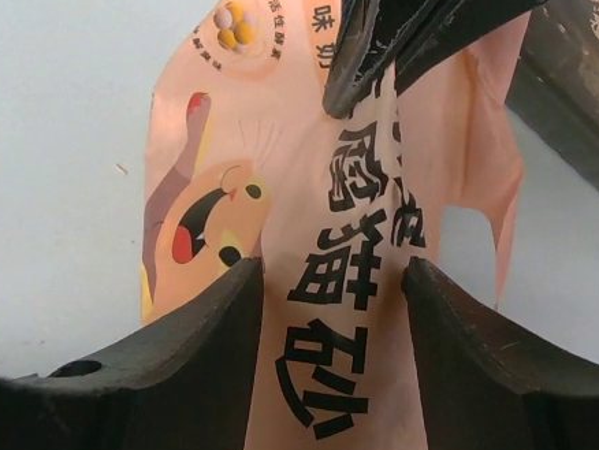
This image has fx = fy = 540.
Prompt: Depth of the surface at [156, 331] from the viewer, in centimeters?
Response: I'd say 9.7 cm.

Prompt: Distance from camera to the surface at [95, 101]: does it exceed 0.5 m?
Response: no

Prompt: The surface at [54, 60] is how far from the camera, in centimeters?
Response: About 29.4 cm from the camera.

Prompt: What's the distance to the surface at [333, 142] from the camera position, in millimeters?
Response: Approximately 172 mm.

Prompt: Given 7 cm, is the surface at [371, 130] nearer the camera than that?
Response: no

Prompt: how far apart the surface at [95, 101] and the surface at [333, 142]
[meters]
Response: They're about 0.179 m apart.

